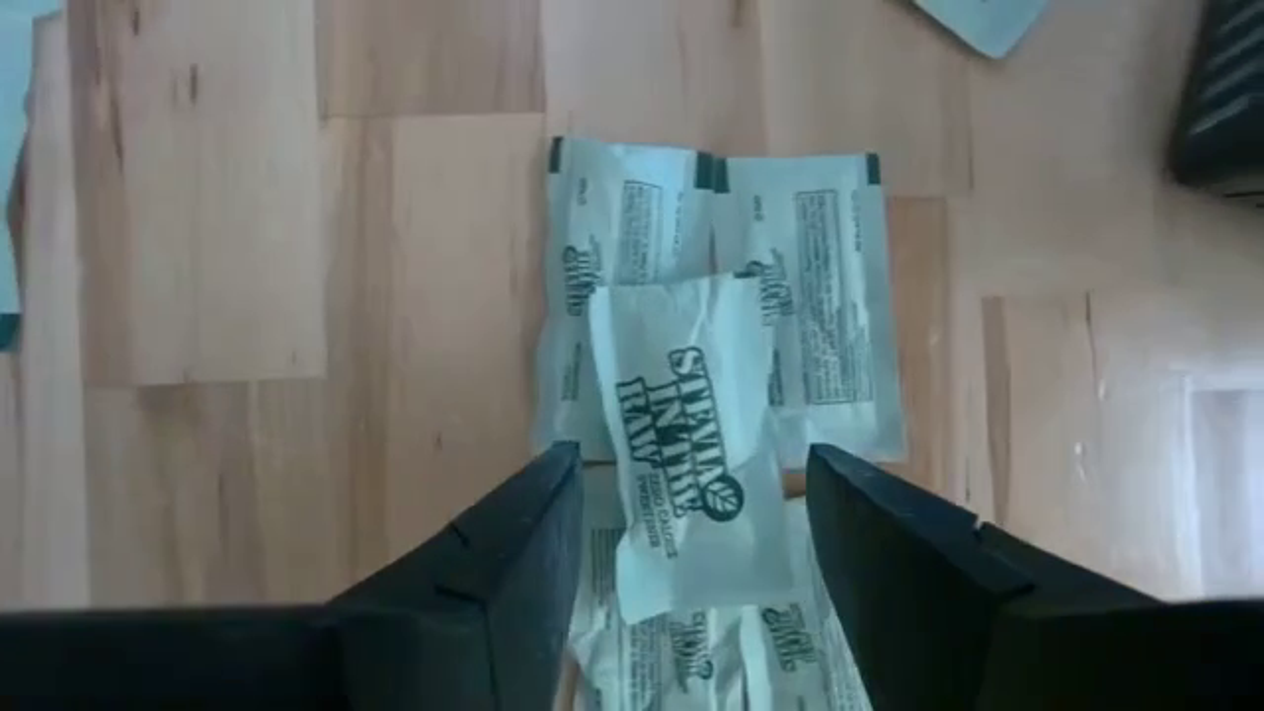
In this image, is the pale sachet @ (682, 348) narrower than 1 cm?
Nope.
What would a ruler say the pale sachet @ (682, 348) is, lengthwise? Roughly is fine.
Approximately 6 cm.
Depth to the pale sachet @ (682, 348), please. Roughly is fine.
Approximately 12 cm.
